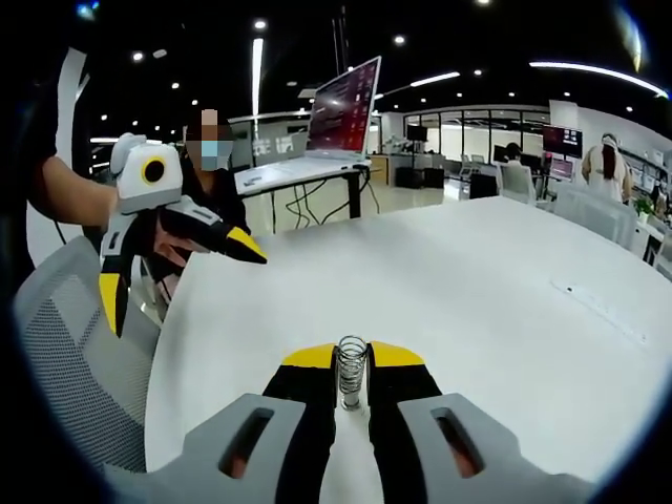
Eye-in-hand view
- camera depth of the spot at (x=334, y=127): 0.496 m.
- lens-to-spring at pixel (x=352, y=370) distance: 0.113 m.
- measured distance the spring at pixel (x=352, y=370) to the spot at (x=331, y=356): 0.030 m.
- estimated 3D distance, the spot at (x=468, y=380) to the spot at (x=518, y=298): 0.166 m.
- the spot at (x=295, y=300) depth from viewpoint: 0.279 m.
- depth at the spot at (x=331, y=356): 0.092 m.
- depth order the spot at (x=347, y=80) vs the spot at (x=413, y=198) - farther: The spot at (x=413, y=198).
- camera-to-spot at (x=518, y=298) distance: 0.240 m.
